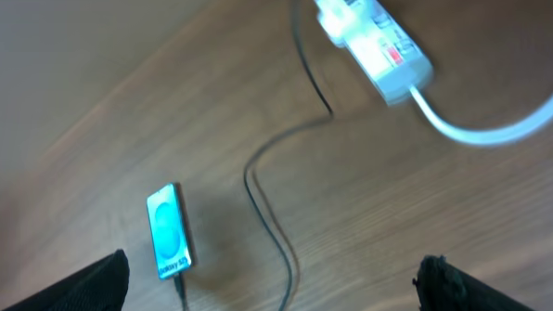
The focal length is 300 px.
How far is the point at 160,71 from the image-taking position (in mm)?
625

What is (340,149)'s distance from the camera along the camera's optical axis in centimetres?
40.1

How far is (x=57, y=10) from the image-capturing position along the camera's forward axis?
1.718ft

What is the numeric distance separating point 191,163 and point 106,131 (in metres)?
0.279

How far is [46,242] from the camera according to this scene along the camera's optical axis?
64.3 cm

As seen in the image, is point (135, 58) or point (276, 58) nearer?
point (276, 58)

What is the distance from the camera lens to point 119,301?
8.9 cm

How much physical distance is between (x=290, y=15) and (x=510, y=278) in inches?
18.19

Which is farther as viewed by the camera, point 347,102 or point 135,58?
point 135,58

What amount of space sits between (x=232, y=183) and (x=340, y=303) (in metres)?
0.225

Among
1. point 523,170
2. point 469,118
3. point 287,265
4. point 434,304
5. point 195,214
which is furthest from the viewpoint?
point 195,214

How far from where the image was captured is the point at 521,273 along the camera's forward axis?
0.284m

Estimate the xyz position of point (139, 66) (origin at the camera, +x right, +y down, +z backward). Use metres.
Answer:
(-0.304, -0.198, -0.666)

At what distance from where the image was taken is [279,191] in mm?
424

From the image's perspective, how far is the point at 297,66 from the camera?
470 millimetres

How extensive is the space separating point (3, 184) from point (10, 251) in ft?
0.674

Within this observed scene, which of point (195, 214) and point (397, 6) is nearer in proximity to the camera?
point (397, 6)

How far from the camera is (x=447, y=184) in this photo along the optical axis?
333mm

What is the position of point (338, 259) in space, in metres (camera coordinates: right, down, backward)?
(0.075, 0.126, -0.363)

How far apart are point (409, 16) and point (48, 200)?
81.5 centimetres

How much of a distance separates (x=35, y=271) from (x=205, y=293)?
18.25 inches

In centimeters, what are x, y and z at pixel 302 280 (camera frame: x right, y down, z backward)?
(3.3, 15.7, -37.4)

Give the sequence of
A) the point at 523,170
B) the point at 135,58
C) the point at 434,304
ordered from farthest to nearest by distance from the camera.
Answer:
the point at 135,58
the point at 523,170
the point at 434,304
